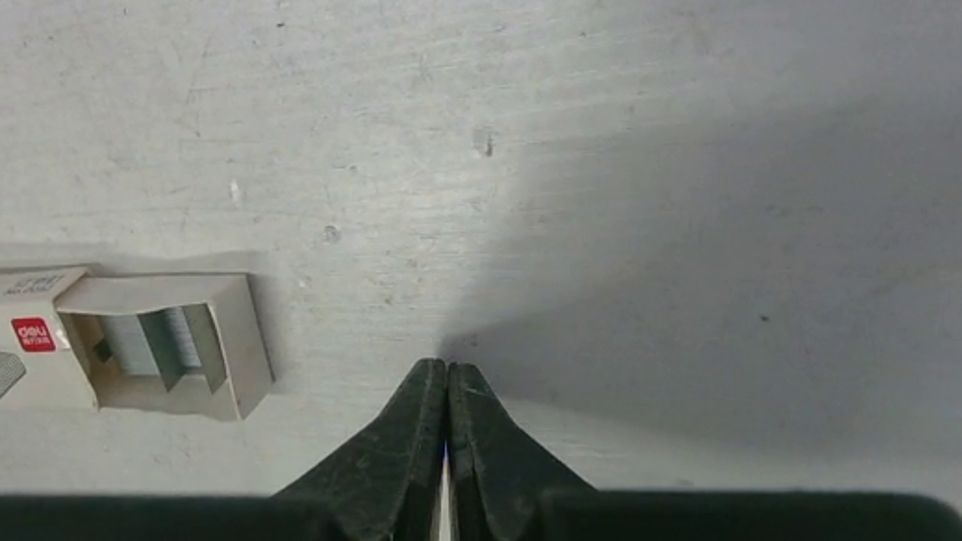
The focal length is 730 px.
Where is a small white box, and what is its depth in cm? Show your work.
Pixel: (41, 339)
Edge pixels: (68, 408), (74, 267)
Apparent size = √((74 − 68)² + (408 − 267)²) = 141 px
Physical size ≈ 3.3 cm
Depth = focal length × physical size / apparent size = 730 × 3.3 / 141 = 17.1 cm
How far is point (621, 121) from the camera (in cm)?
12.1
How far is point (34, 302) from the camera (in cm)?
15.4
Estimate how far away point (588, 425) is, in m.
0.151
